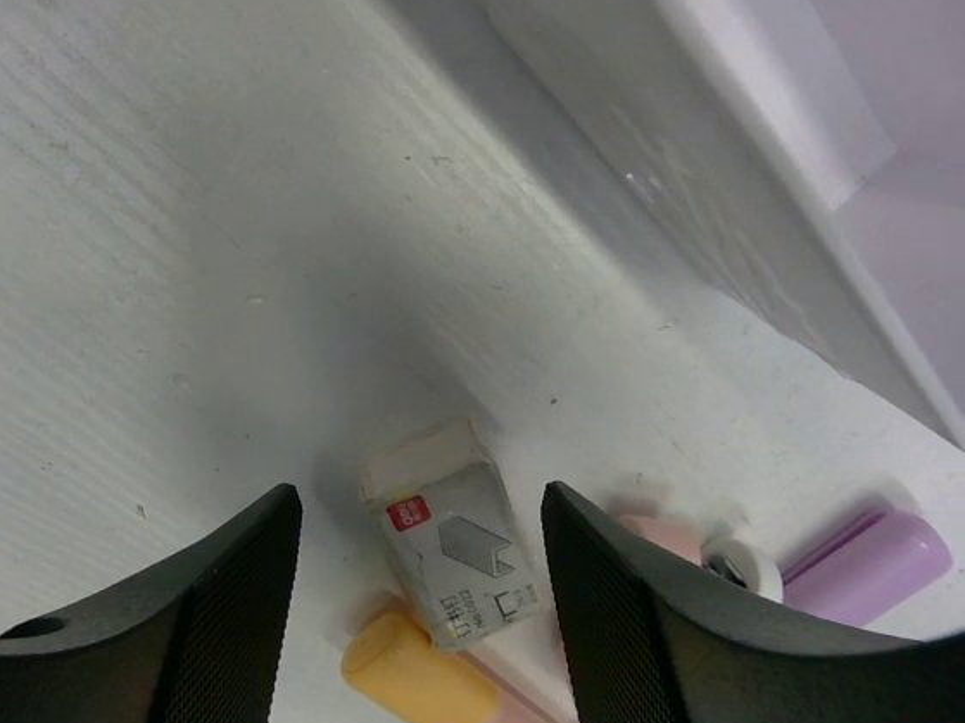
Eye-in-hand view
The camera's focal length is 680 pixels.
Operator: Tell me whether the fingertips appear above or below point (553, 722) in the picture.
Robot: above
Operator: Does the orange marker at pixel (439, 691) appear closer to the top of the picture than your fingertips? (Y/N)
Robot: N
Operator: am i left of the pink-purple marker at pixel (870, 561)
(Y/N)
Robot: Y
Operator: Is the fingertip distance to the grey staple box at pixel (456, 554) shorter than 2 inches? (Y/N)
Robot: Y
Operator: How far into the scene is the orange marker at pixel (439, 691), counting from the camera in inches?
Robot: 7
